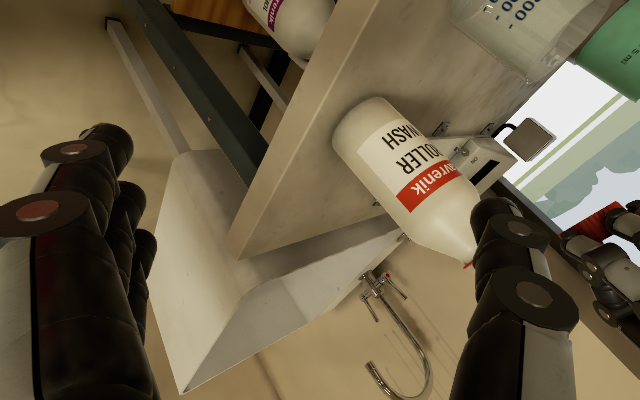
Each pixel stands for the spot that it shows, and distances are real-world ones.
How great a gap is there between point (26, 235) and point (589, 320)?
3.204ft

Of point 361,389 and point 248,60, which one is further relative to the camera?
point 361,389

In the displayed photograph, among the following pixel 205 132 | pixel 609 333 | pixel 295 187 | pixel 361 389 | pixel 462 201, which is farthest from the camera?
pixel 205 132

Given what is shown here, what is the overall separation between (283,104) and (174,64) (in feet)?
1.53

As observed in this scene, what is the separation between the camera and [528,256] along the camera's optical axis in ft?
0.33

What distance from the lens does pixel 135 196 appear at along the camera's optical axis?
12.3 cm

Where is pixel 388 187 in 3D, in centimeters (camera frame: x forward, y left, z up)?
(31.8, -6.6, 1.2)

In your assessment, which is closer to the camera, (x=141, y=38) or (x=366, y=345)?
(x=141, y=38)

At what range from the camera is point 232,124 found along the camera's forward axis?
53.6 centimetres

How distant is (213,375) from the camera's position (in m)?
0.91

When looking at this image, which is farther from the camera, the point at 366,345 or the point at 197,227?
the point at 366,345

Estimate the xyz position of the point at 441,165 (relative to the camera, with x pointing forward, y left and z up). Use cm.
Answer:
(30.8, -11.4, 3.2)

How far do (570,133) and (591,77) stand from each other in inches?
188.71

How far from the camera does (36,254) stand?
0.06 m

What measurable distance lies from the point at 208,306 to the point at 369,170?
0.46m

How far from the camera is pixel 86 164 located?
0.09 m

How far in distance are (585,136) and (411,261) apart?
612.49 inches

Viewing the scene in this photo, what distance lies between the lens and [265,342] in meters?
1.04

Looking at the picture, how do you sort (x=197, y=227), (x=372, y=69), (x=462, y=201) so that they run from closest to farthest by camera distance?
(x=462, y=201)
(x=372, y=69)
(x=197, y=227)

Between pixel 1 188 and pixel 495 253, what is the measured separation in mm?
1457

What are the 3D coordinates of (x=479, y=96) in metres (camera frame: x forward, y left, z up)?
(0.536, -0.260, 0.169)

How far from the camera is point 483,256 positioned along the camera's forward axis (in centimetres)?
10.9

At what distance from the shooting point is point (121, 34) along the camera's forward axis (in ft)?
2.83
